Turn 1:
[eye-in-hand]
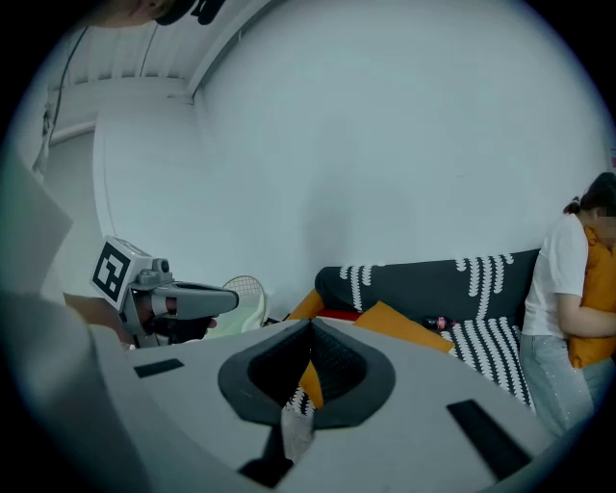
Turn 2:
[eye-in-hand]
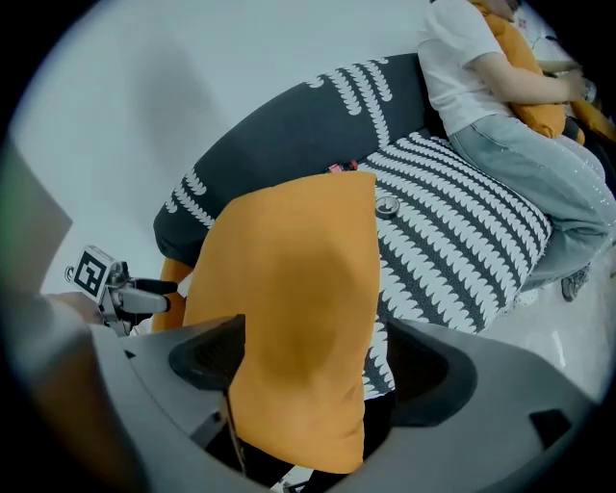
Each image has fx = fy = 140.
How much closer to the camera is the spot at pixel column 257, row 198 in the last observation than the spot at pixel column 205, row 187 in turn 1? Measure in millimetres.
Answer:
786 mm
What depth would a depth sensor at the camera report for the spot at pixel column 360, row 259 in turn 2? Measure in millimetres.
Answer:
About 189 mm
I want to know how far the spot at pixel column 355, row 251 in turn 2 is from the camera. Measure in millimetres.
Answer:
About 192 mm
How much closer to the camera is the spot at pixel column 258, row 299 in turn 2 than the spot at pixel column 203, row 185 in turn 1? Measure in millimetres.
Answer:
889 mm
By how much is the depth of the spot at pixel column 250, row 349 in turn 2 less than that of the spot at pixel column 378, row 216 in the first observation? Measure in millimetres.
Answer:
503 mm
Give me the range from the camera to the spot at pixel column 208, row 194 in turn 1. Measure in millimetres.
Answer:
About 1115 mm
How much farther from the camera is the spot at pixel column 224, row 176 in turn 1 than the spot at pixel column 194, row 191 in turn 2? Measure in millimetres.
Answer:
716 mm
